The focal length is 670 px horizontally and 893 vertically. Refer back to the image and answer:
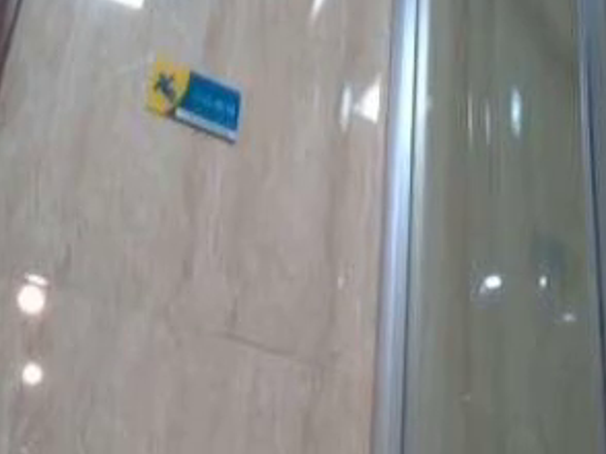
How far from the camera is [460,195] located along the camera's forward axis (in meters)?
0.859

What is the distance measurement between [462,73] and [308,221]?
27.0 centimetres

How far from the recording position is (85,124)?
0.863m

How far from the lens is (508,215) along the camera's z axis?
741 mm

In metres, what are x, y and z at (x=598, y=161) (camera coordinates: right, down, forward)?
(0.278, -0.047, 0.604)

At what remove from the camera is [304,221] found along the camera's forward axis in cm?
93.0

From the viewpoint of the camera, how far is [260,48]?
0.993m

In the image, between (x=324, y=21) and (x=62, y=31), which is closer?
(x=62, y=31)

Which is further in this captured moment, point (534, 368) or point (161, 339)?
point (161, 339)

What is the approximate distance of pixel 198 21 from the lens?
3.177ft

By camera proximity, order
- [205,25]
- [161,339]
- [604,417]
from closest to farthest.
1. [604,417]
2. [161,339]
3. [205,25]

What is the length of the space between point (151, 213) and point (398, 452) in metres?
0.380

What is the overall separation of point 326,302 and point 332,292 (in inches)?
0.62

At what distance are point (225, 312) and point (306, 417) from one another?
5.53 inches

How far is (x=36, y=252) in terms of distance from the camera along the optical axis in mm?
795

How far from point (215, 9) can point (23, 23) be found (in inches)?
9.56

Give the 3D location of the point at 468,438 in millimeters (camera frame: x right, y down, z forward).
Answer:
(182, 173, 709)

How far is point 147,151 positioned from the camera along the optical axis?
88.0 cm

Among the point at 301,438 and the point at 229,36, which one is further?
the point at 229,36

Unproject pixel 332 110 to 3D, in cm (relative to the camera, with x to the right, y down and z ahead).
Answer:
(4.8, -12.8, 100.5)

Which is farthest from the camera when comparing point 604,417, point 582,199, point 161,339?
point 161,339

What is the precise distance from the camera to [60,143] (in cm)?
84.4

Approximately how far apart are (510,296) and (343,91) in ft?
1.362
